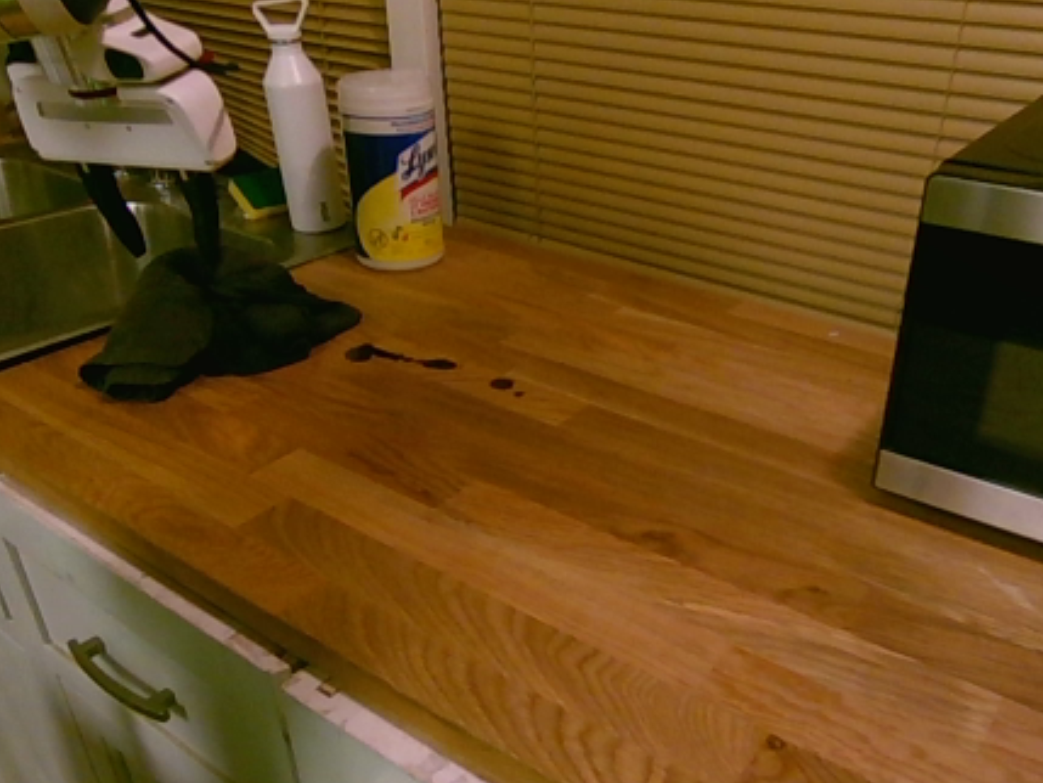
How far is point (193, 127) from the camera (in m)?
0.776
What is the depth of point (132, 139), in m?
0.810
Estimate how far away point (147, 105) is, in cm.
78.6
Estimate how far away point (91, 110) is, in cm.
80.9
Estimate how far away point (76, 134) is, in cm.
82.8
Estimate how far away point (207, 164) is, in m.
0.800
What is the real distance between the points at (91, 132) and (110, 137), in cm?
2.0
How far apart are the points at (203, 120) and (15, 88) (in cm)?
18.4
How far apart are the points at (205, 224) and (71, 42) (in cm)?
17.3
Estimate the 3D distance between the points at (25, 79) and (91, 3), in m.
0.188
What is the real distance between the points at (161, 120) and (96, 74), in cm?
5.6
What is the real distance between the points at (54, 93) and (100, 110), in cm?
4.3
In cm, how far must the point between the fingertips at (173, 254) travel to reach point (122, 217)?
5.4
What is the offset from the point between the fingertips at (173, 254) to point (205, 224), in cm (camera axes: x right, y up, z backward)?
4.6, 1.8, 4.2
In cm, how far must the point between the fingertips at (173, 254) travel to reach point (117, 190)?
7.1
